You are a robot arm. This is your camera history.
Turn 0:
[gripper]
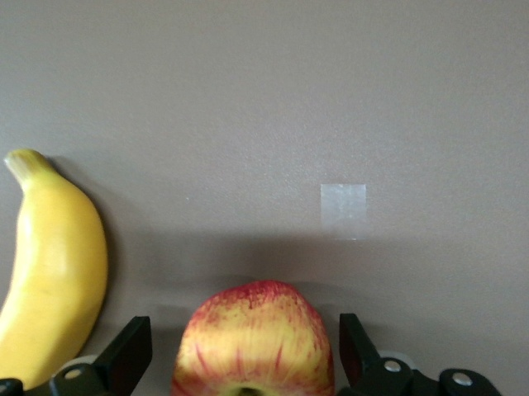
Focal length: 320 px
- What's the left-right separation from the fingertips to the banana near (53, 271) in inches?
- 3.6 inches to the left
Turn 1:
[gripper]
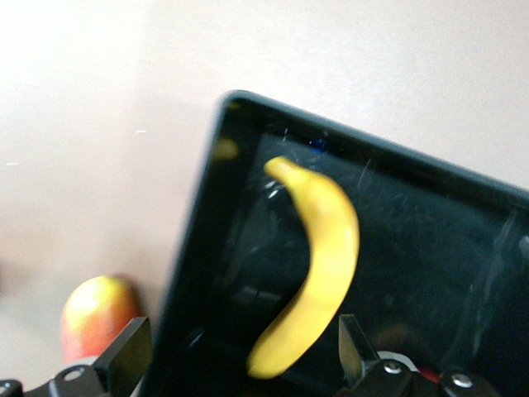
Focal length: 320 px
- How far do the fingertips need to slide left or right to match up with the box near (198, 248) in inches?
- 1.5 inches to the left
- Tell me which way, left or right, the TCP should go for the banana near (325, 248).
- right
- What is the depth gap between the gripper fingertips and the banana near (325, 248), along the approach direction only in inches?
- 3.2 inches
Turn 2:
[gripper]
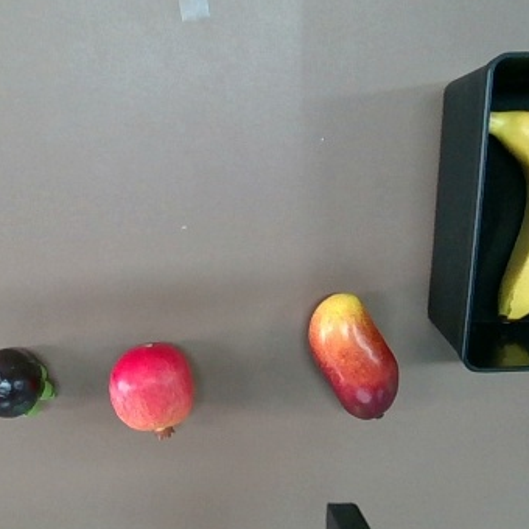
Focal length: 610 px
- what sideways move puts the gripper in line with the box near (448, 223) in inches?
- 9.0 inches to the right
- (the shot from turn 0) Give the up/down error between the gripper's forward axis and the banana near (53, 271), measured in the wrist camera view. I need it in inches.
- 1.2 inches up
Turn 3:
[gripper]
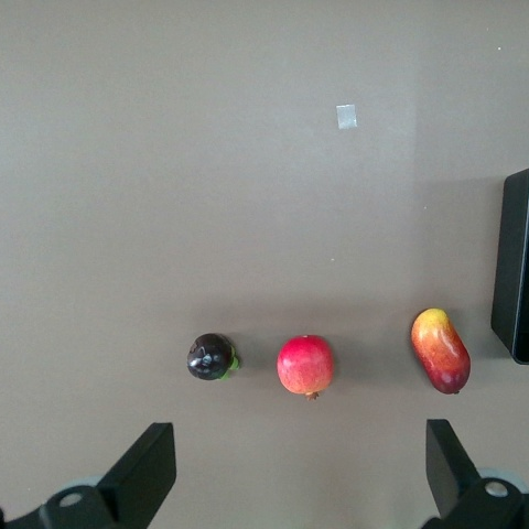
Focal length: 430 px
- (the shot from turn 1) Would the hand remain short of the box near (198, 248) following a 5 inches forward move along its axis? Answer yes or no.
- no
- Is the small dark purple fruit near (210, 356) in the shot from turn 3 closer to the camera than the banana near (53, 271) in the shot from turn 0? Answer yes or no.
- no
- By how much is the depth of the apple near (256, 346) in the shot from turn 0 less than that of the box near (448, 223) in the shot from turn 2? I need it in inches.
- 15.5 inches
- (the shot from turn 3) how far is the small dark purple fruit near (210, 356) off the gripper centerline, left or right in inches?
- 5.8 inches to the left
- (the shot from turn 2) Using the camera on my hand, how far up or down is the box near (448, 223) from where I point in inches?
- 3.5 inches up
